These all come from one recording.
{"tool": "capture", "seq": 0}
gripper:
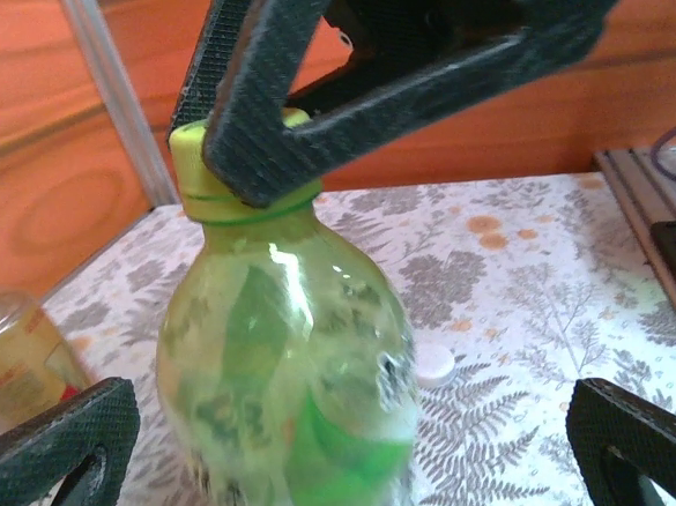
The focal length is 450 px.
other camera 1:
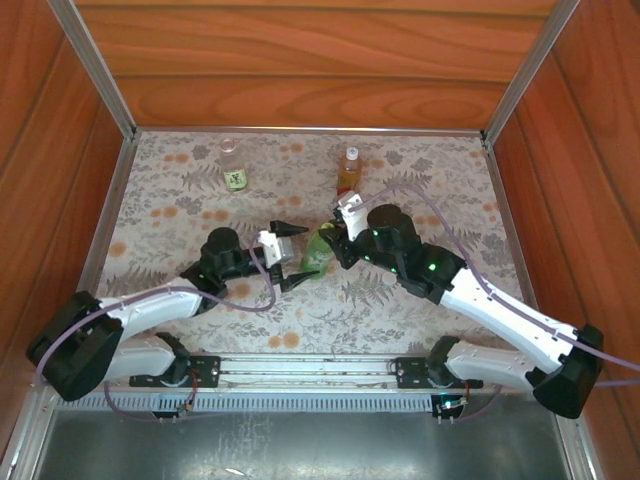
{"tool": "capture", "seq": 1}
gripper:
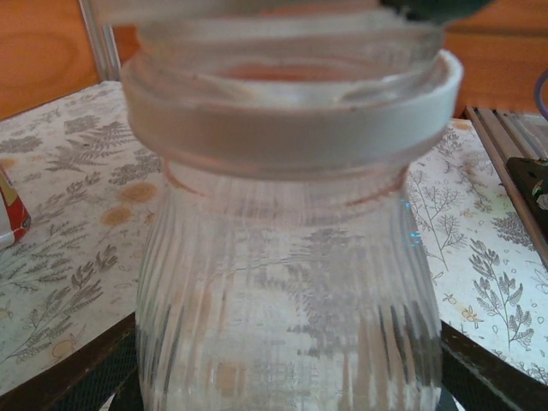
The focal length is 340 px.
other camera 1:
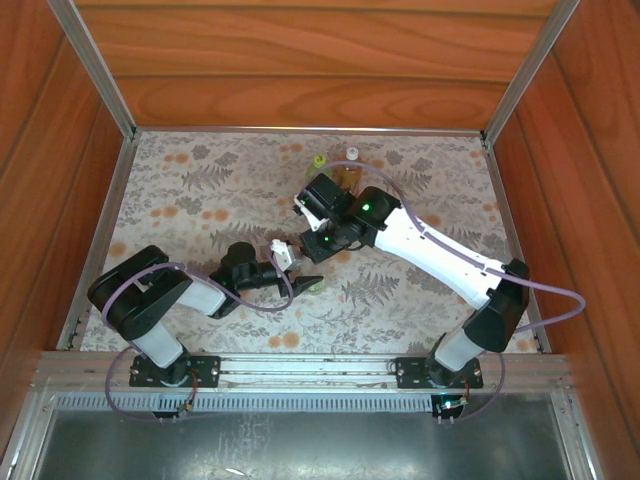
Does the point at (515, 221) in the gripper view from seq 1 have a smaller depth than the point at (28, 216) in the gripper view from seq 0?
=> yes
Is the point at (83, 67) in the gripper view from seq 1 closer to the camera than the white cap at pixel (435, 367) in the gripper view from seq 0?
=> no
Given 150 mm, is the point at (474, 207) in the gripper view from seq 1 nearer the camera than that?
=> no
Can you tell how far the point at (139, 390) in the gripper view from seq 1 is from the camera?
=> approx. 80 mm
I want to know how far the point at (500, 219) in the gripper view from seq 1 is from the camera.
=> approx. 326 mm
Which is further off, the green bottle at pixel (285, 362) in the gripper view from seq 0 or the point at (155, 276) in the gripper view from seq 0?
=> the point at (155, 276) in the gripper view from seq 0
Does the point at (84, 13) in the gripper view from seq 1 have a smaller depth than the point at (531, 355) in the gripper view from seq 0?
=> no
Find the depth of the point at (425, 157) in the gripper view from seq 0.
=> approx. 688 mm
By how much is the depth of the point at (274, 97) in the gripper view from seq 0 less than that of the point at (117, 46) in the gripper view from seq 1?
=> 631 mm
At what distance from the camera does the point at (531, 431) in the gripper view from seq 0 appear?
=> approx. 302 mm
